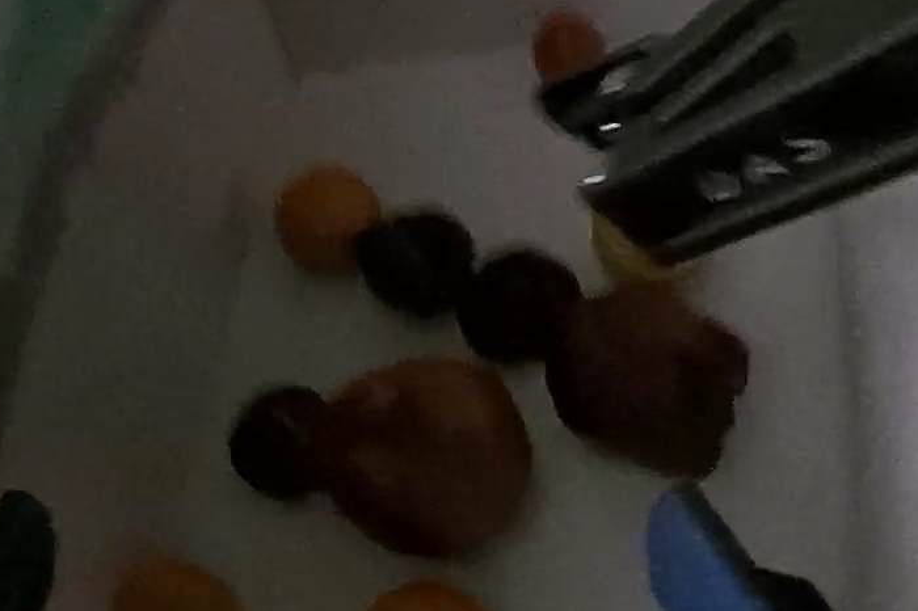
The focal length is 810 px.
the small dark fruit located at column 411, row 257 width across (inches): 1.7
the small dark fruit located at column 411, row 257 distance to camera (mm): 287
